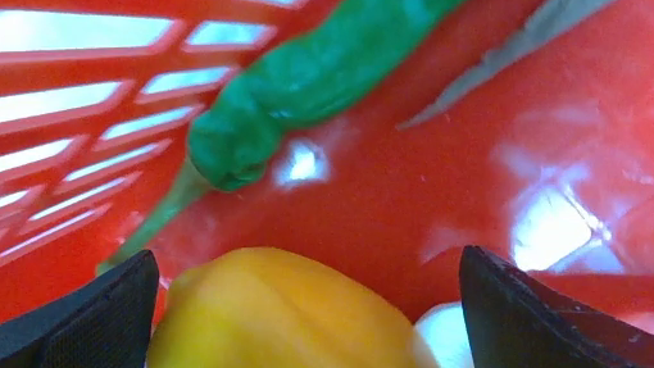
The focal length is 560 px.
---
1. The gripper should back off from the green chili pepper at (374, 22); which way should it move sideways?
Left
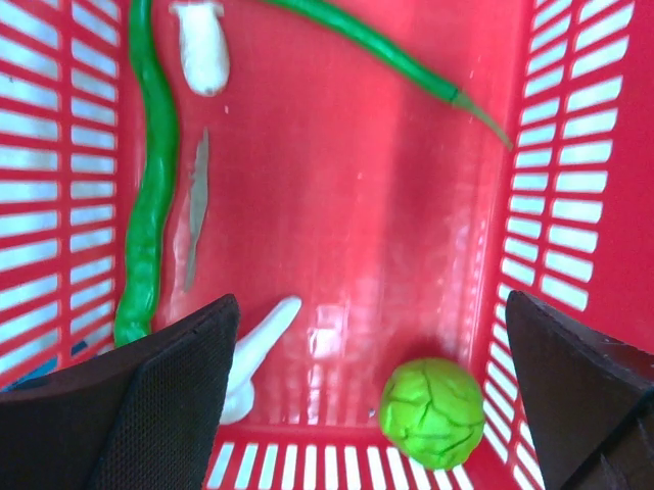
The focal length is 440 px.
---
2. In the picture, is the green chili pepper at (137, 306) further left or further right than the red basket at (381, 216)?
Left
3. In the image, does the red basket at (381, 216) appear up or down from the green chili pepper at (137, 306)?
Up
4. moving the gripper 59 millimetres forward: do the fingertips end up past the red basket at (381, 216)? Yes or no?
No
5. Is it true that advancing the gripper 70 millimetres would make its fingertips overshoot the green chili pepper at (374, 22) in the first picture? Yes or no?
Yes
